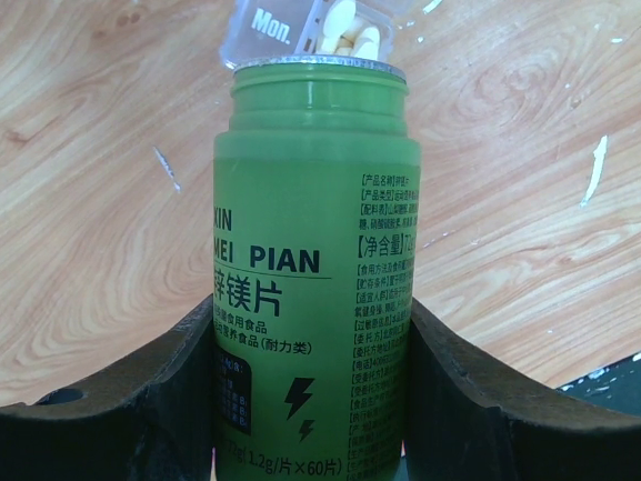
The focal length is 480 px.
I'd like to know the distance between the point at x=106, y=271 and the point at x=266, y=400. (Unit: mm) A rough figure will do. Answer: 165
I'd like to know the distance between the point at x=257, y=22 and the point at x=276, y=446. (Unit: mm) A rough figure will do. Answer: 142
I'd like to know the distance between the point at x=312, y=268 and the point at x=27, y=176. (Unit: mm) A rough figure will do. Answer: 182
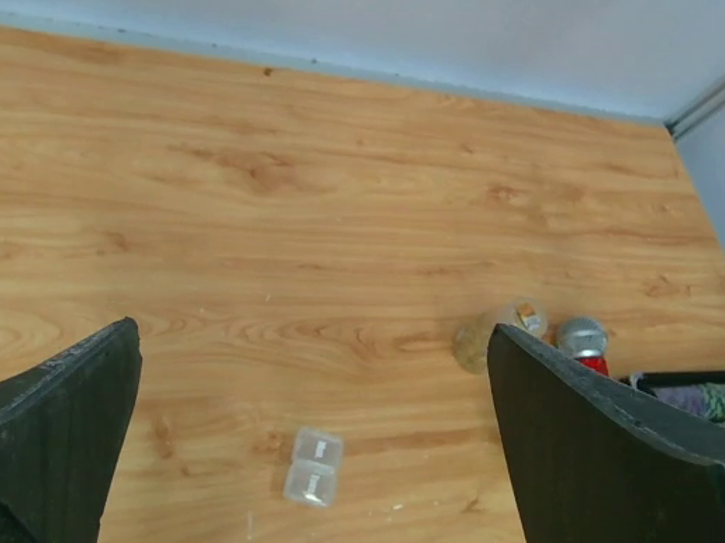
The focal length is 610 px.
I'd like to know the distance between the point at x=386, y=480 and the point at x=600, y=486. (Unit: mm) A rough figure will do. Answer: 470
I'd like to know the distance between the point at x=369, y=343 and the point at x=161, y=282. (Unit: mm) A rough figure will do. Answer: 205
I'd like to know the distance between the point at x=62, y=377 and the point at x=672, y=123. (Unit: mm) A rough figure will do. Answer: 1092
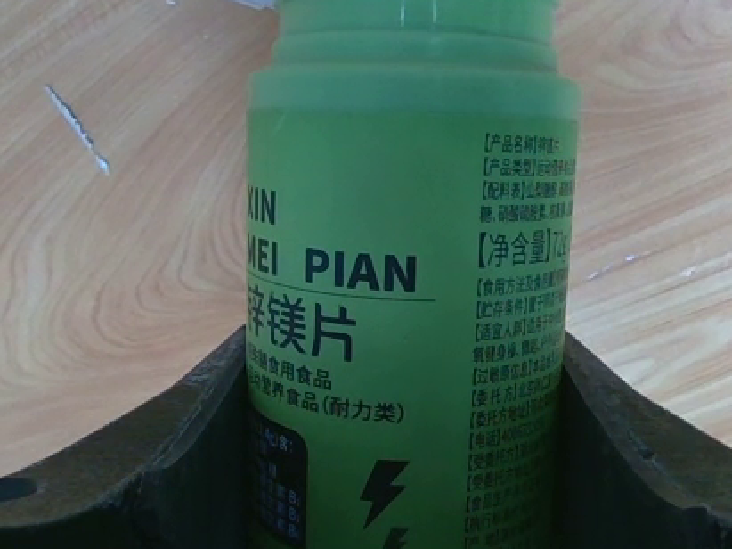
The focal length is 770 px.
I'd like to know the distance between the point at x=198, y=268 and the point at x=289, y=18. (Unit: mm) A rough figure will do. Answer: 102
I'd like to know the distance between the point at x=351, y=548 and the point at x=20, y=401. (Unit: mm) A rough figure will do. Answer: 156
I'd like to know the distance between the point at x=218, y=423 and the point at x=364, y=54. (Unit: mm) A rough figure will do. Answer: 50
